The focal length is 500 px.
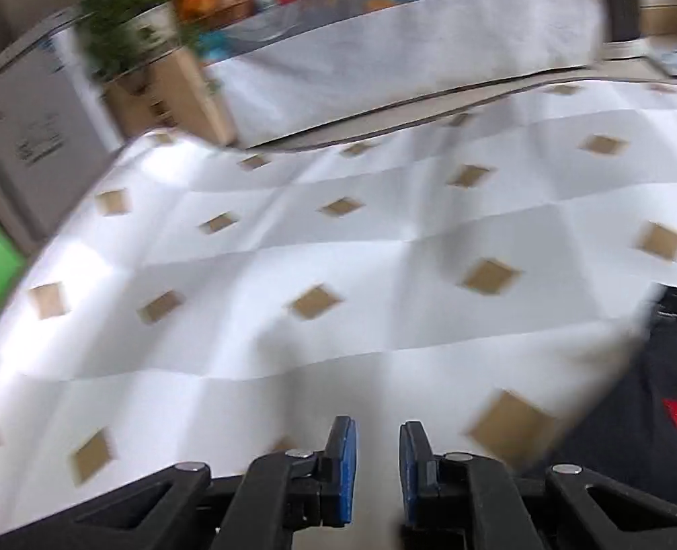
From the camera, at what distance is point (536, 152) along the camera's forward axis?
1.827 ft

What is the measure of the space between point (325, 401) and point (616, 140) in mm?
459

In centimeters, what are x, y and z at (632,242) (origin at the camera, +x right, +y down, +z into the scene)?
(26.4, -3.4, 39.6)

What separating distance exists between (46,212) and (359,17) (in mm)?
1283

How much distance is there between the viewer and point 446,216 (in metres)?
0.54

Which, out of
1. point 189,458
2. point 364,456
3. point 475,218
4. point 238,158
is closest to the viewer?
point 364,456

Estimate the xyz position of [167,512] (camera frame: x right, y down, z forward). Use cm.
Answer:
(-3.0, 4.0, 7.6)

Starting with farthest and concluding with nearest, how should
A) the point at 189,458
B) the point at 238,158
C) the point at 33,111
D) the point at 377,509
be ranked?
1. the point at 33,111
2. the point at 238,158
3. the point at 189,458
4. the point at 377,509

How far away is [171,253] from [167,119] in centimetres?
100.0

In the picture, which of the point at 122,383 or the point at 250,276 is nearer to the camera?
the point at 122,383

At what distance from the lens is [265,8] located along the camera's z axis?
139.4 centimetres

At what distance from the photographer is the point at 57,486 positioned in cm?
35.4

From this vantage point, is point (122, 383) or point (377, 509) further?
point (122, 383)

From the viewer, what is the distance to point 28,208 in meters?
1.63

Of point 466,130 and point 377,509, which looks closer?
point 377,509

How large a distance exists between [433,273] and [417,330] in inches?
3.50

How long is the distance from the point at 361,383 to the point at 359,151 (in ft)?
1.60

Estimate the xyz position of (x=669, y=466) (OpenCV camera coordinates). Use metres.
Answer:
(0.163, 0.093, 0.195)

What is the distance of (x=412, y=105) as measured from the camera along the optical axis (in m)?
1.44

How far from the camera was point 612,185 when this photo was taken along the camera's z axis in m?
0.46

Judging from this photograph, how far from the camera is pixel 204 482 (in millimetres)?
91

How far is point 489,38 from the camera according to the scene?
133.0cm

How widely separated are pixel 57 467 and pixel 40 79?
1.45 m
